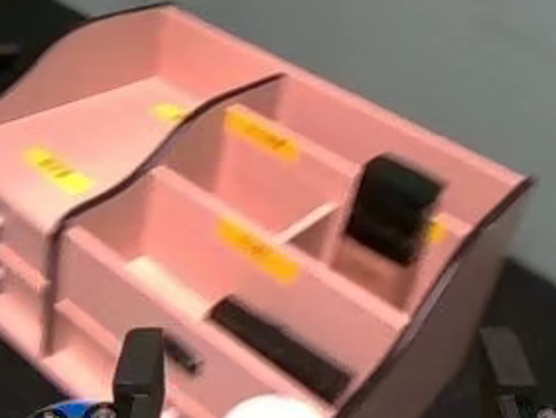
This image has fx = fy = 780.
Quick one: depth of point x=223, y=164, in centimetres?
46.7 cm.
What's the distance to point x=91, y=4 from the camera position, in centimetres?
83.1 cm.
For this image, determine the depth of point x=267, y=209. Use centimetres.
45.9 cm.
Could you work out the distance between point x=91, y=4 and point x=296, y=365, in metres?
0.584 m.
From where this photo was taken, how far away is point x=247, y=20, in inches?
27.6 in.
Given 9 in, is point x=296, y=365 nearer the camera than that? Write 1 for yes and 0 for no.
0
